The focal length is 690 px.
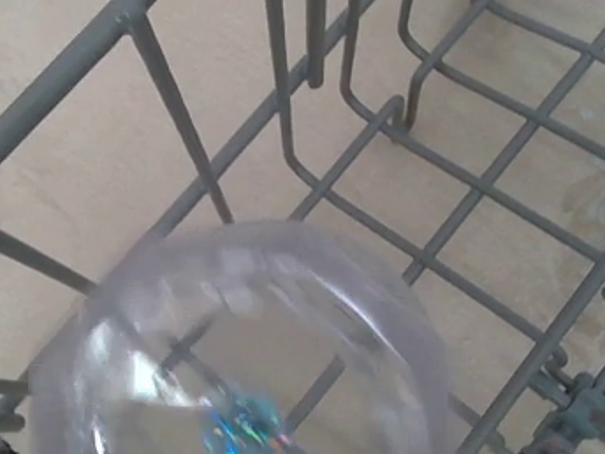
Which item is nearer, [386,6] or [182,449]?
[182,449]

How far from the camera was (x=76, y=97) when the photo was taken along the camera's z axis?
0.905 ft

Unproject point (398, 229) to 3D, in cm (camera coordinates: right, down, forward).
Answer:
(3.5, 0.1, 25.9)

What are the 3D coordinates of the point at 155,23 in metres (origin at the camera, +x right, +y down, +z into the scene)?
(-0.061, -0.084, 0.285)

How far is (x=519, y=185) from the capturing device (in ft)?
0.865

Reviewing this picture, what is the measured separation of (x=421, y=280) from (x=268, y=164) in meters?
0.072

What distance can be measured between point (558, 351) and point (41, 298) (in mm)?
187

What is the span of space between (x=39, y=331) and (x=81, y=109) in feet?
0.293

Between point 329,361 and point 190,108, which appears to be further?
point 190,108

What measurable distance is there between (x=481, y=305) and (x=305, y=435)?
7.8 cm

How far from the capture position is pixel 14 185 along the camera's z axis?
0.871 feet

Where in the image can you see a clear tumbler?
(234, 430)

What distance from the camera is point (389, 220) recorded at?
10.24 inches

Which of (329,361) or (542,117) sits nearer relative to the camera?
(329,361)

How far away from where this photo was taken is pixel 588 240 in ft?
0.845

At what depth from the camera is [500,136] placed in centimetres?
26.9

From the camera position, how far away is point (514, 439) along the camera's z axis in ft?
0.780

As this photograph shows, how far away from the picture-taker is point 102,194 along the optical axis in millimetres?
264
